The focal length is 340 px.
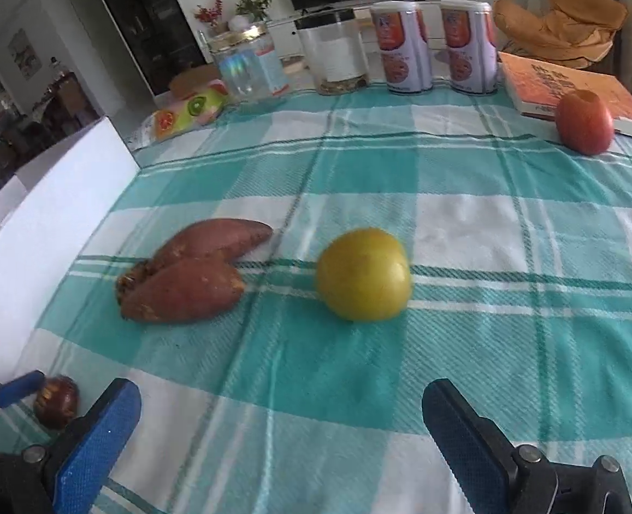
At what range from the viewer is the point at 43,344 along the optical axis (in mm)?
237

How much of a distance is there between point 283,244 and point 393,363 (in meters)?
0.118

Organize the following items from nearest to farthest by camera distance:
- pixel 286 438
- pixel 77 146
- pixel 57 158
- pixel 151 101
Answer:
pixel 286 438 < pixel 77 146 < pixel 57 158 < pixel 151 101

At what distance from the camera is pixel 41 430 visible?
0.173 meters

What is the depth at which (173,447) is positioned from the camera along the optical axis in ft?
0.500

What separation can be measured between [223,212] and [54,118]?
174.76 inches

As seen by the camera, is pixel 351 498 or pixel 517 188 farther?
pixel 517 188

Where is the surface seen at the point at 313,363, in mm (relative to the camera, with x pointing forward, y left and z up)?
(175, 1, -57)

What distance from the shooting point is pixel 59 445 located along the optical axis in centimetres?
5.5

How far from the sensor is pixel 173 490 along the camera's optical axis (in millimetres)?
134

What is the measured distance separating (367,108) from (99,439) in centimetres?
40.0

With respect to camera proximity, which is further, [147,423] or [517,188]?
[517,188]

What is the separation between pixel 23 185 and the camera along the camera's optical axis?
0.452m

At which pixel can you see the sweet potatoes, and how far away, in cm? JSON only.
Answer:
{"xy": [188, 275], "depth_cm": 19.2}

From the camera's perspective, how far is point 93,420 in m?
0.069

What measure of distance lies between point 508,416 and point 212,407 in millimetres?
156

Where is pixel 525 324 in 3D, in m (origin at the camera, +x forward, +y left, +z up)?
(0.158, -0.117, -0.034)

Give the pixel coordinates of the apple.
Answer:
(584, 122)

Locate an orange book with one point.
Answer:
(567, 85)

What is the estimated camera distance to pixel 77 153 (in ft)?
1.049

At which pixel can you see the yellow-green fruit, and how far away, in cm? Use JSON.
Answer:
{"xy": [364, 273], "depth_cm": 15.8}
